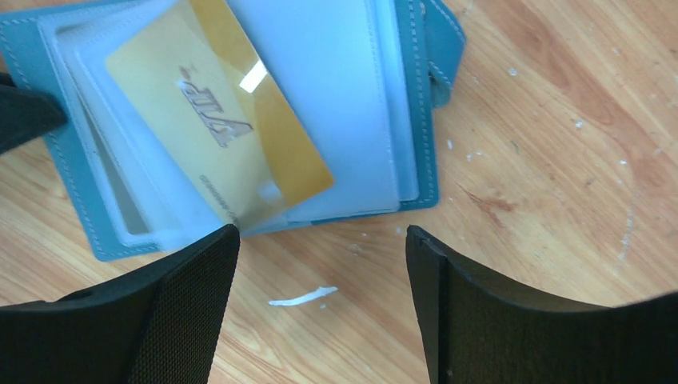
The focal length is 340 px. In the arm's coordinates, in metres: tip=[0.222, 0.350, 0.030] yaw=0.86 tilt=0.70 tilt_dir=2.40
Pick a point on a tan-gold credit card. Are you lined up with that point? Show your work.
Tan-gold credit card: pixel (187, 70)
Spot straight below the gripper: (322, 227)
Gap right in the image ≈ -0.050 m
Gap up in the image ≈ 0.067 m
Image right, in the arm's axes = (cos(yaw), sin(yaw)) = (cos(0.86), sin(0.86)) = (0.652, 0.758)
Image up, in the arm's axes = (-sin(yaw), cos(yaw)) = (-0.758, 0.652)
Move = gap right × image right + gap up × image up = -0.050 × (0.652, 0.758) + 0.067 × (-0.758, 0.652) = (-0.083, 0.006) m
Goal = tip + move = (0.222, 0.350) + (-0.083, 0.006) = (0.139, 0.356) m
Distance to move = √((-0.083)² + 0.006²) = 0.083 m
Lined up (within 0.02 m)? 0.083 ≥ 0.02, so no
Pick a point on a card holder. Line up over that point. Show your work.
Card holder: pixel (432, 42)
Spot straight below the gripper: (322, 227)
Gap right in the image ≈ 0.043 m
Gap up in the image ≈ 0.078 m
Image right, in the arm's axes = (cos(yaw), sin(yaw)) = (cos(0.86), sin(0.86)) = (0.652, 0.758)
Image up, in the arm's axes = (-sin(yaw), cos(yaw)) = (-0.758, 0.652)
Move = gap right × image right + gap up × image up = 0.043 × (0.652, 0.758) + 0.078 × (-0.758, 0.652) = (-0.031, 0.083) m
Goal = tip + move = (0.222, 0.350) + (-0.031, 0.083) = (0.191, 0.433) m
Distance to move = √((-0.031)² + 0.083²) = 0.089 m
Lined up to begin with (within 0.02 m)? 0.089 ≥ 0.02, so no
